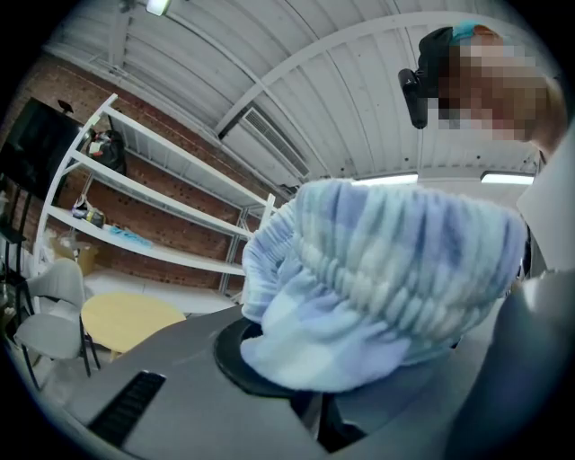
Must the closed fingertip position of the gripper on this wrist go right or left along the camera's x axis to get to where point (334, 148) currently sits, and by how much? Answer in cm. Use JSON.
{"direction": "right", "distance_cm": 63.5}

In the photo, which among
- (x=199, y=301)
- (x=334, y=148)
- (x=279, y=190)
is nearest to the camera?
(x=199, y=301)

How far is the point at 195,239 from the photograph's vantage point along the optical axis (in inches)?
60.73

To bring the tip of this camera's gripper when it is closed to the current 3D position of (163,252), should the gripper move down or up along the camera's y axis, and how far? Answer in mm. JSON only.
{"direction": "down", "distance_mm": 125}

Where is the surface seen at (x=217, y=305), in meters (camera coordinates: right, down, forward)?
(-0.756, 0.796, 1.234)

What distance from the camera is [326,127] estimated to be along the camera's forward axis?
4.664 ft

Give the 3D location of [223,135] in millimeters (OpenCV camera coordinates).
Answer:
(-950, -1364, 1610)

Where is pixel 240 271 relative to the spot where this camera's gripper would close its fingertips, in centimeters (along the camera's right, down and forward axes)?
(-52.8, 39.2, 125.2)

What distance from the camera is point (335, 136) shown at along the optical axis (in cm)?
151.6

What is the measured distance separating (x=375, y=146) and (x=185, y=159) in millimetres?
2156

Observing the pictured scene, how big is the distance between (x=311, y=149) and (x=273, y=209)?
1.028 meters

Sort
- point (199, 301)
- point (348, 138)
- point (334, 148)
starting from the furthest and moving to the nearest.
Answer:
point (334, 148) → point (348, 138) → point (199, 301)

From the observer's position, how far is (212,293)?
4.938 feet

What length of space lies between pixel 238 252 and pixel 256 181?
1.240m

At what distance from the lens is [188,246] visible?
4.825ft

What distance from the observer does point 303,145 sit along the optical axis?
1.811 m

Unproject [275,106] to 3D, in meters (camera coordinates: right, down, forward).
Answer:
(-0.167, -1.467, 1.280)

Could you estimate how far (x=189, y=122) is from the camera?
1243mm

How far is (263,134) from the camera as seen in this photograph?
1.435 meters

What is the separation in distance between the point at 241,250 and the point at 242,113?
1.915 metres

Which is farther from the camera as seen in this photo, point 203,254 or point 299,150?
point 299,150

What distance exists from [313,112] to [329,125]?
0.254 metres

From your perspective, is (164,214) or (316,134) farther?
(316,134)

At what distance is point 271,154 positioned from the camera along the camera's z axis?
5.705 ft

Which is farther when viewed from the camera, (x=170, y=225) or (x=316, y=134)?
(x=316, y=134)

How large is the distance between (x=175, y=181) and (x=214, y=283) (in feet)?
4.747

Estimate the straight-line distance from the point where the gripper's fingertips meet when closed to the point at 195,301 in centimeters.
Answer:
154.4
